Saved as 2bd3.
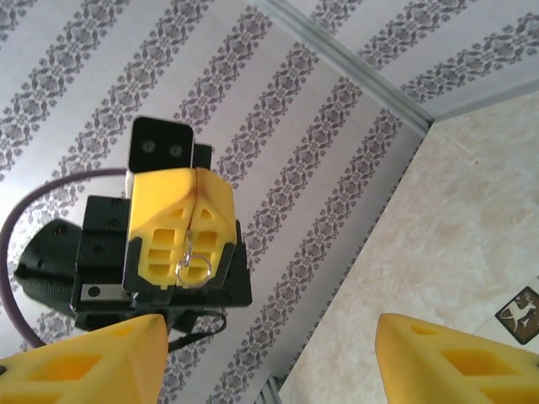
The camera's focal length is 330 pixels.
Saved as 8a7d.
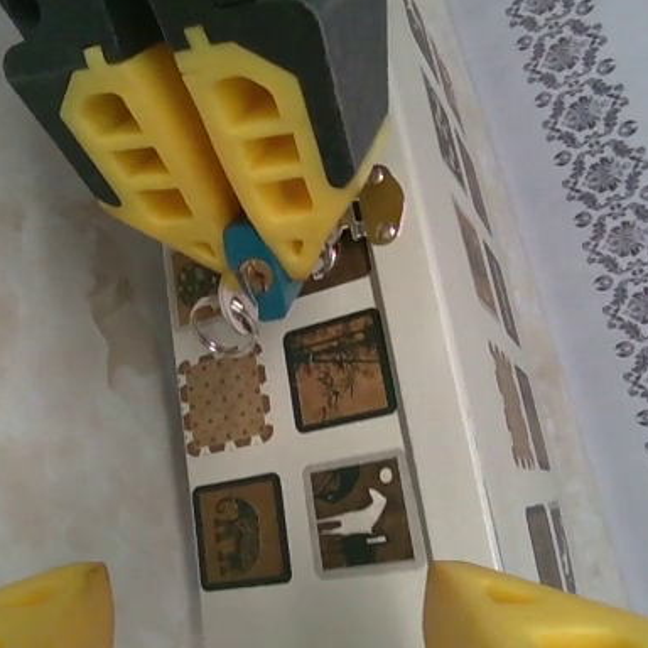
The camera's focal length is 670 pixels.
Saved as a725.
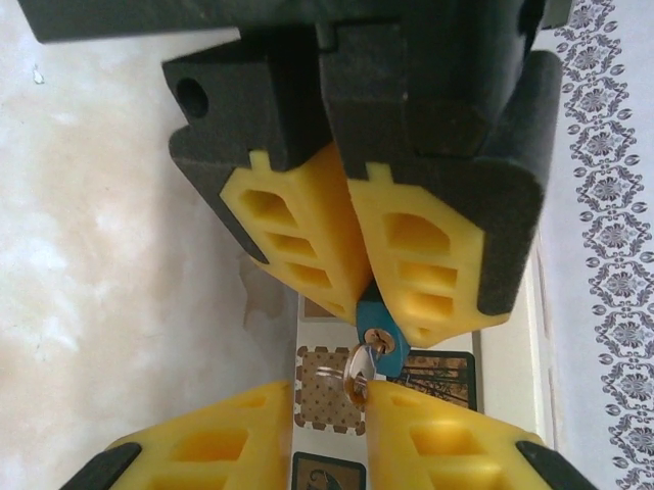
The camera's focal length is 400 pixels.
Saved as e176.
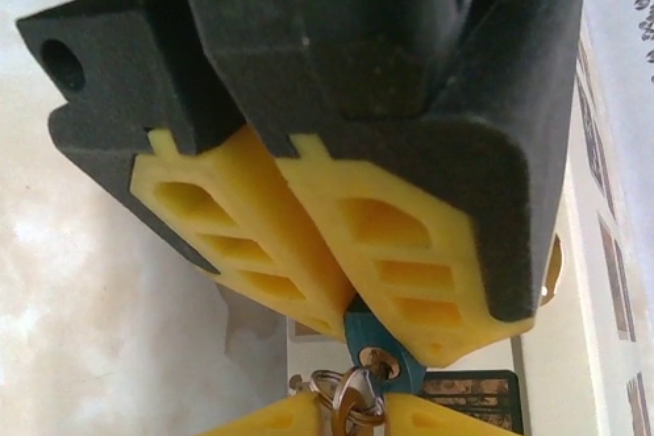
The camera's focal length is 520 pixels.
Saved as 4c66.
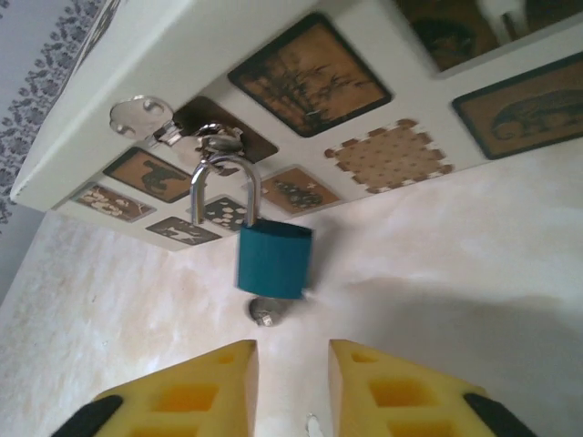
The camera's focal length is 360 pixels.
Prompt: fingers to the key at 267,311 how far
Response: Around 4.2 centimetres

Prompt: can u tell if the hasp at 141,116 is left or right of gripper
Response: Left

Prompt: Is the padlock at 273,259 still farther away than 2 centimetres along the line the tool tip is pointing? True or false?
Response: True

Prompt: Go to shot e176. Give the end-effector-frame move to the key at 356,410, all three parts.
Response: 0.1 centimetres right; 0.1 centimetres up; 0.2 centimetres forward

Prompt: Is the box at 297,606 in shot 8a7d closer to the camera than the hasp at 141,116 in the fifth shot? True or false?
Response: False

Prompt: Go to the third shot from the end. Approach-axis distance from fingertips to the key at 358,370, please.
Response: Around 0.8 centimetres

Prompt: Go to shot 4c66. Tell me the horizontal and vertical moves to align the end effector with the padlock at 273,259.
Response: 0.6 centimetres left; 1.1 centimetres up

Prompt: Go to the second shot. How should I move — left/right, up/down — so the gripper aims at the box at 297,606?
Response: 0.8 centimetres right; 6.3 centimetres down

